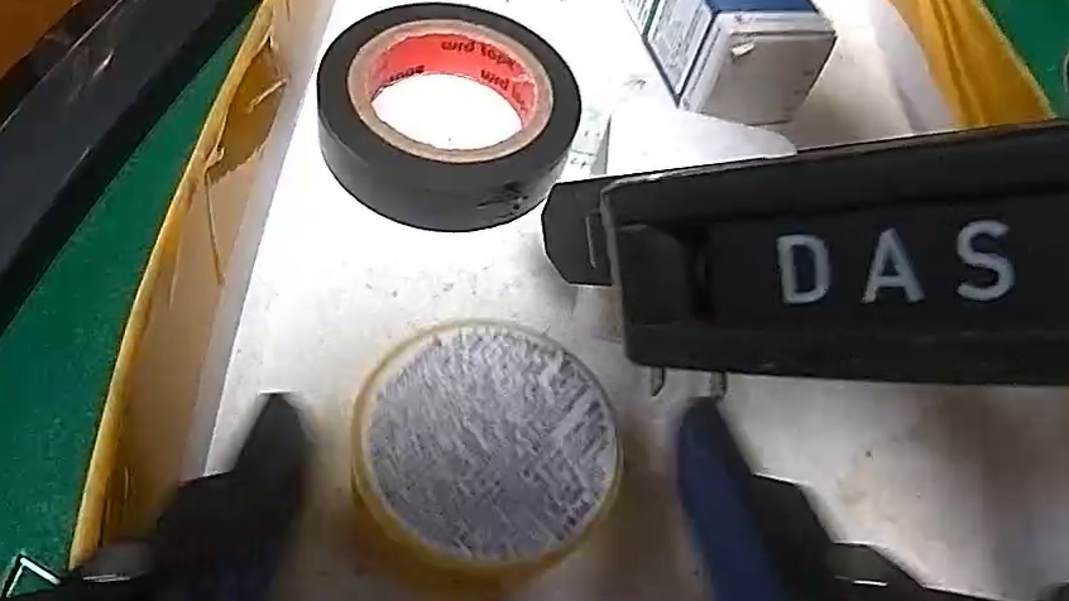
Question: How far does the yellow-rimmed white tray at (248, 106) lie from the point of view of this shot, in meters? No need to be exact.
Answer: I'd estimate 0.14m.

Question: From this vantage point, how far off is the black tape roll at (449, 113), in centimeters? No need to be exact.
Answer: 18cm or so.

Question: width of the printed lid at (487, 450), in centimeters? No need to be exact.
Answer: About 4cm, judging by the image.

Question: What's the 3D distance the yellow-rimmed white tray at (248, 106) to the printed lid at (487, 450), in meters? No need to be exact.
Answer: About 0.08m.

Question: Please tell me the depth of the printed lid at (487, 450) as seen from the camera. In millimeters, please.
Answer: Its depth is about 105mm.

